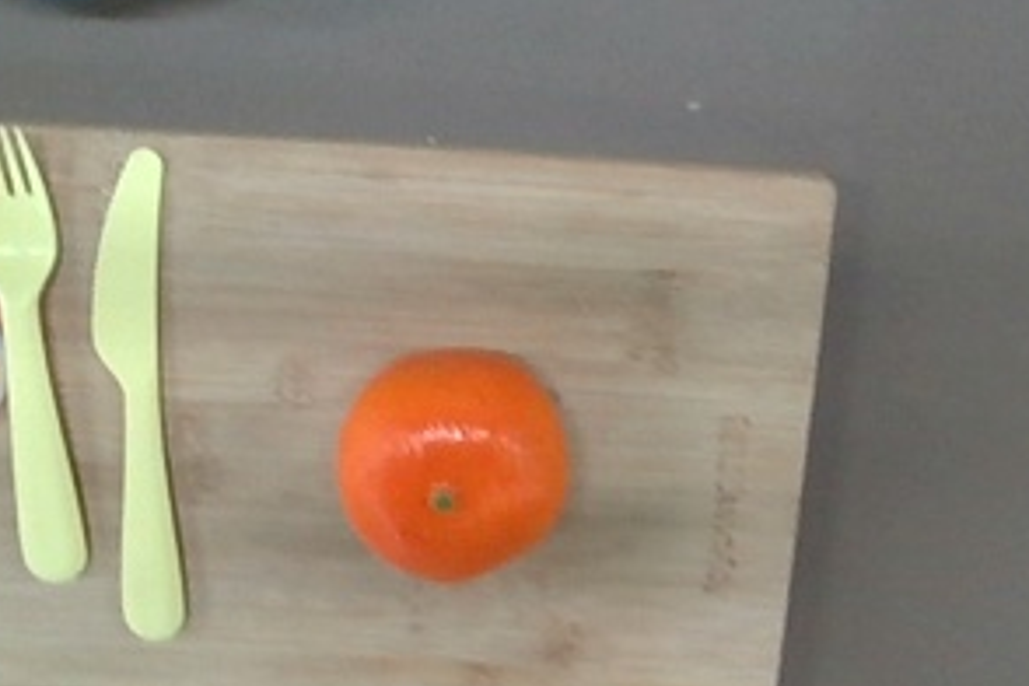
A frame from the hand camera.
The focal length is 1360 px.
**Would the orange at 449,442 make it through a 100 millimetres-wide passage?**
Yes.

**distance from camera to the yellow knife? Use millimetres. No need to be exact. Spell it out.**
Four hundred fifty-four millimetres.

